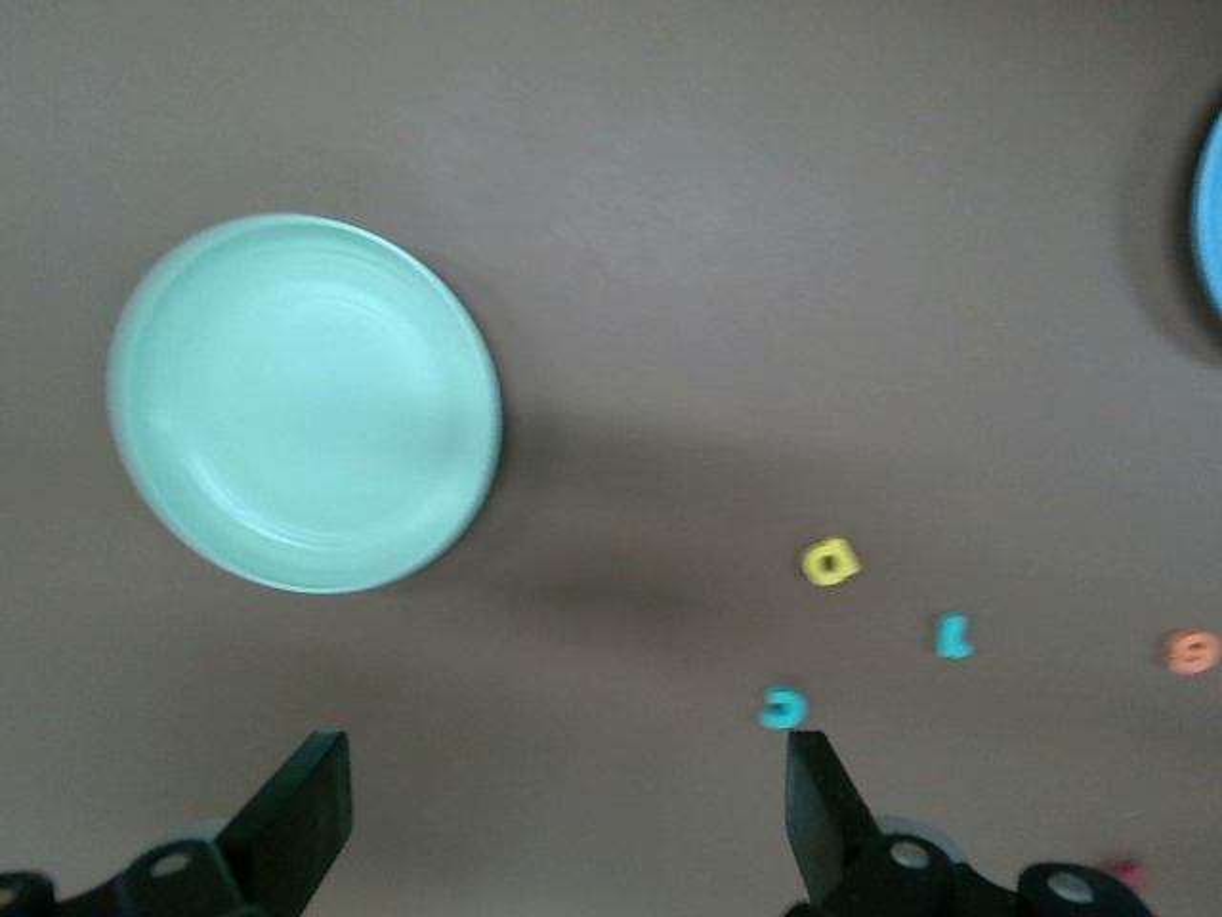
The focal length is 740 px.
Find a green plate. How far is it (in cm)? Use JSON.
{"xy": [308, 396], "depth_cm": 40.2}
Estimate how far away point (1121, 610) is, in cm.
43.8
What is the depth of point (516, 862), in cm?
46.8
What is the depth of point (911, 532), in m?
0.427
